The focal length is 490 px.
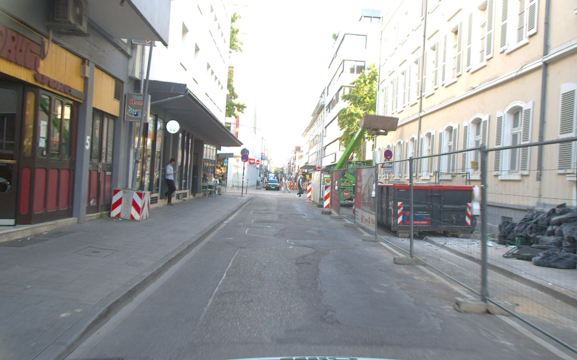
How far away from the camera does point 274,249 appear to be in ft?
35.1

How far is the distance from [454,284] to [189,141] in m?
17.9

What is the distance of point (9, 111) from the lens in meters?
9.19

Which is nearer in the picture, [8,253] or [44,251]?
[8,253]

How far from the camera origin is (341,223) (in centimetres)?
1761

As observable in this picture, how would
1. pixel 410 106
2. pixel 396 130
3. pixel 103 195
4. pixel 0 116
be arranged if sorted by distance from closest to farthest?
pixel 0 116 → pixel 103 195 → pixel 410 106 → pixel 396 130

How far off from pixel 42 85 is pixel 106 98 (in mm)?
3407

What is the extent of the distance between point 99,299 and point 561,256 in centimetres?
873

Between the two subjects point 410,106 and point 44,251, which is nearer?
point 44,251

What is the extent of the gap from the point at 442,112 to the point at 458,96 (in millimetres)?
2174

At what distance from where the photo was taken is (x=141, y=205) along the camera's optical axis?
1302 cm

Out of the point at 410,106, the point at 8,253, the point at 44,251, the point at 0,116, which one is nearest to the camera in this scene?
the point at 8,253

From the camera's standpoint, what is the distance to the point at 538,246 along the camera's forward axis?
1096cm

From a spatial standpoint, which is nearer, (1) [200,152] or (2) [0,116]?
(2) [0,116]

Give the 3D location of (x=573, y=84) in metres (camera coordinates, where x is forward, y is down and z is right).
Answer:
(11.95, -2.18, 6.91)

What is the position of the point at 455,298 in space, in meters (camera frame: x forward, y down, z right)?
(6.66, 1.58, 2.23)

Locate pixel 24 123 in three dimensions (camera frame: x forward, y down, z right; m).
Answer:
(8.92, -0.94, -4.94)

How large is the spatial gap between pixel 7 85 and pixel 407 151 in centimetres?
2170

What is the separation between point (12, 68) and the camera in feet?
26.4

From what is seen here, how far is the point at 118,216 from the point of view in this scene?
13.0 metres

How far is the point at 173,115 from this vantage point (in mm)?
19754

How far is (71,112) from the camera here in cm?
1111

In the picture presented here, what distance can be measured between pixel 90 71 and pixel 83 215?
3159mm
